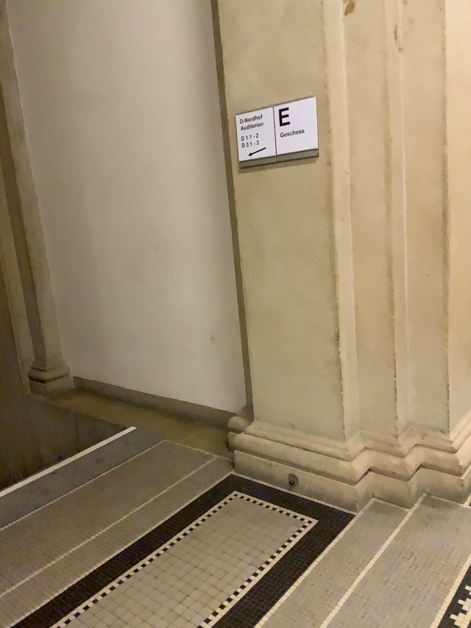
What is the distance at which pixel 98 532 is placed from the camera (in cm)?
236

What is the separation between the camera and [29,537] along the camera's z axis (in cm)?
238

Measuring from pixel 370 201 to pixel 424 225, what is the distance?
258 mm

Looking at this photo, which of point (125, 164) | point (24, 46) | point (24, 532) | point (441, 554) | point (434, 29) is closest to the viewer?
point (441, 554)

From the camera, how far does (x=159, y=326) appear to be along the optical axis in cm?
359

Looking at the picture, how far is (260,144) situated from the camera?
7.80 feet

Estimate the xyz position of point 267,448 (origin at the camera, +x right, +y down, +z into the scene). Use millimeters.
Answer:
(168, 724, 2658)

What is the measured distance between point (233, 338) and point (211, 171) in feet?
3.28

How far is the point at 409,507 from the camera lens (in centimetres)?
227

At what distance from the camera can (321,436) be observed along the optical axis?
2529 mm

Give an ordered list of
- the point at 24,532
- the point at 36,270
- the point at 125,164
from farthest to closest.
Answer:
1. the point at 36,270
2. the point at 125,164
3. the point at 24,532

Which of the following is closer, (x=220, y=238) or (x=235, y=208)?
(x=235, y=208)

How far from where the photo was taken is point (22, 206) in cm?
418

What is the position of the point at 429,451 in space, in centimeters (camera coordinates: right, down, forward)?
(91, 67, 243)

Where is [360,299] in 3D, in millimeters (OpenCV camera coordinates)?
(582, -36, 2402)

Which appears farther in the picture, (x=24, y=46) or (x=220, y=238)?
(x=24, y=46)

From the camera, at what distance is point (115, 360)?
4004 millimetres

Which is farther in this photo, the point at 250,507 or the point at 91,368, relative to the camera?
the point at 91,368

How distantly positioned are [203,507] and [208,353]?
1081 millimetres

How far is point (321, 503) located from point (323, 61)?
1.94 meters

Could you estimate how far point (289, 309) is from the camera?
8.10ft

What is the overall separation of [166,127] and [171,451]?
195 cm

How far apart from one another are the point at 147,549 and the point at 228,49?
7.34 ft
